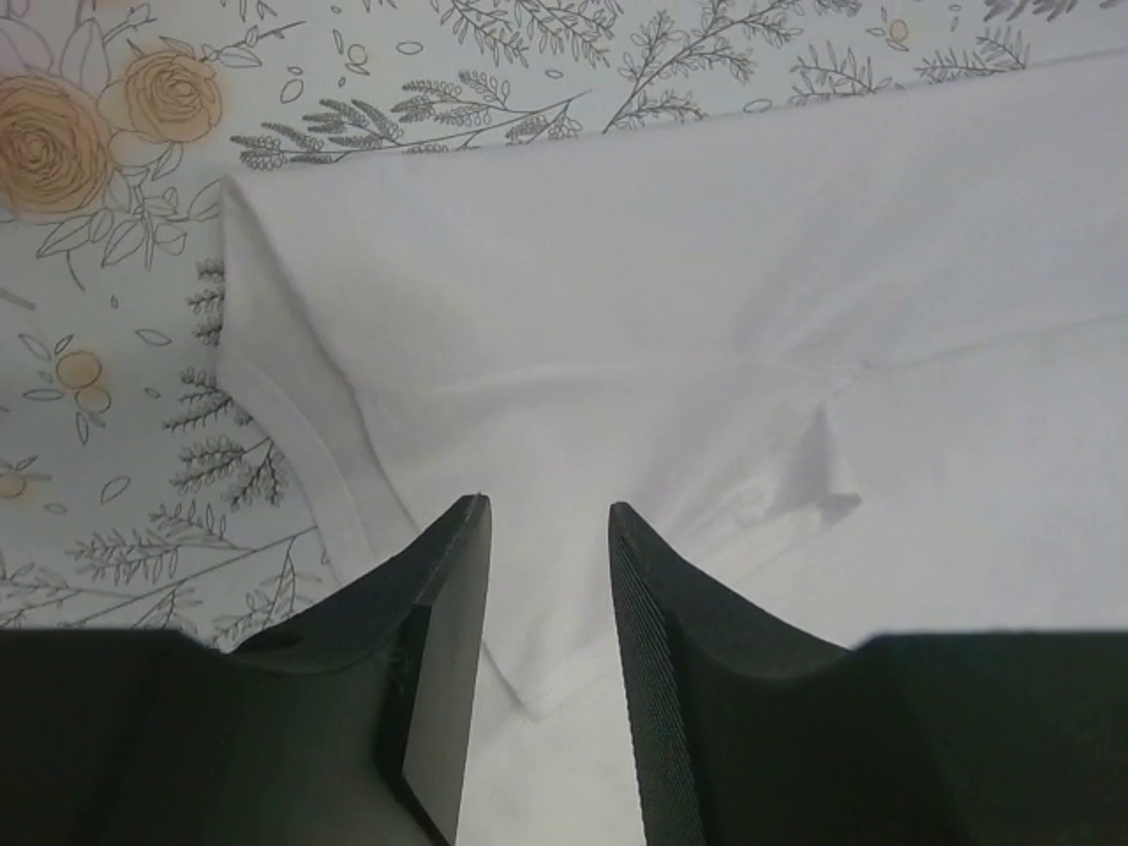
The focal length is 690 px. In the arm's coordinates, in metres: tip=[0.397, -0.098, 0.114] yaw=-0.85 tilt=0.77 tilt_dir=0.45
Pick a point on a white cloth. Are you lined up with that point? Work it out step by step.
White cloth: pixel (550, 335)
Going straight down, the gripper lands at: (476, 440)
Error right in the picture ≈ 0.026 m
Error up in the picture ≈ 0.037 m
Picture right, in the arm's axes = (cos(yaw), sin(yaw)) = (cos(-0.85), sin(-0.85)) = (0.660, -0.751)
Picture up, in the arm's axes = (-sin(yaw), cos(yaw)) = (0.751, 0.660)
Move = error right * picture right + error up * picture up = 0.026 * (0.660, -0.751) + 0.037 * (0.751, 0.660) = (0.045, 0.005) m
Goal = tip + move = (0.397, -0.098) + (0.045, 0.005) = (0.442, -0.093) m
Distance to move = sqrt(0.045^2 + 0.005^2) = 0.045 m
Lined up (within 0.02 m)? 0.045 >= 0.02, so no
